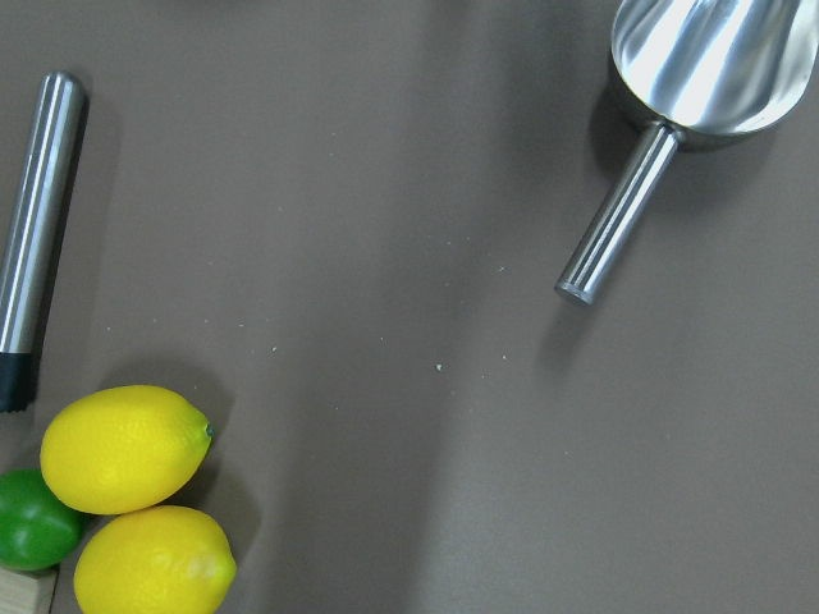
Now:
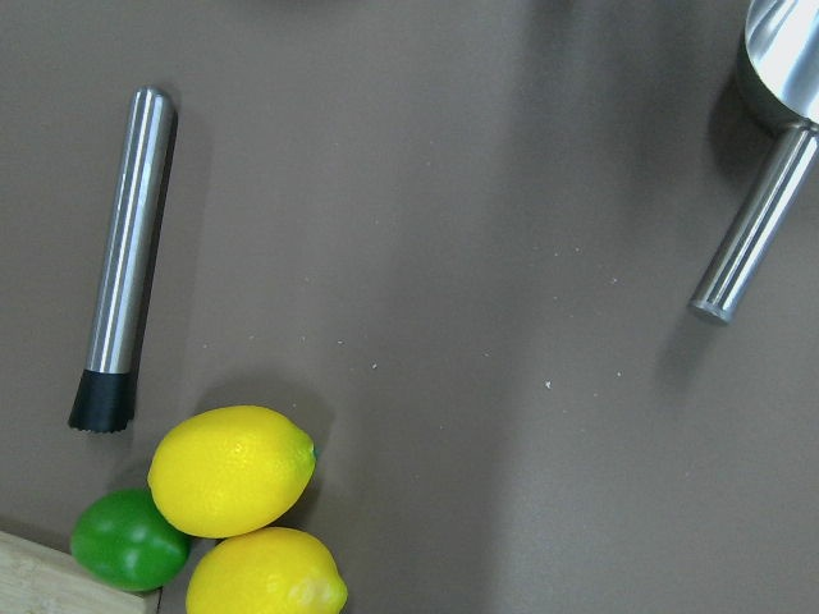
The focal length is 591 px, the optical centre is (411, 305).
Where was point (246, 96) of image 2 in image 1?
[156, 84]
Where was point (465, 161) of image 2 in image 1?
[365, 153]
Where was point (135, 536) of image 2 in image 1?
[25, 514]
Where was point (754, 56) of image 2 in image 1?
[622, 59]
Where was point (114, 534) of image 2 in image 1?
[5, 511]
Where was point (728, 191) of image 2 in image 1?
[606, 186]
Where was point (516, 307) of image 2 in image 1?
[410, 293]
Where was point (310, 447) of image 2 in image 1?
[204, 425]
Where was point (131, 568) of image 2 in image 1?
[20, 545]
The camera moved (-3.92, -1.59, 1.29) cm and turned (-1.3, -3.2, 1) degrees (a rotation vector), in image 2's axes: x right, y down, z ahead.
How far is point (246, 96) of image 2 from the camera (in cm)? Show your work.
Match in image 1: (156, 84)
Lens distortion: small
With the camera's turn undone = (156, 84) rotated by (1.3, 3.2, -1) degrees = (188, 78)
Disparity in x = 188 - 246 = -58 px
Pixels from centre = 188 - 411 = -223 px
Depth = (focal length * move right - pixels from centre * move ahead) / disparity = (591 * (-3.92) - (-223) * 1.29) / (-58) = (-2316.72 - (-287.67)) / (-58) = -2029.05 / (-58) = 35.0 cm
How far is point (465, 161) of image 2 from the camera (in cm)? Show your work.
Match in image 1: (365, 153)
Lens distortion: small
With the camera's turn undone = (365, 153) rotated by (1.3, 3.2, -1) degrees = (395, 140)
Disparity in x = 395 - 465 = -70 px
Pixels from centre = 395 - 411 = -16 px
Depth = (focal length * move right - pixels from centre * move ahead) / disparity = (591 * (-3.92) - (-16) * 1.29) / (-70) = (-2316.72 - (-20.64)) / (-70) = -2296.08 / (-70) = 32.8 cm
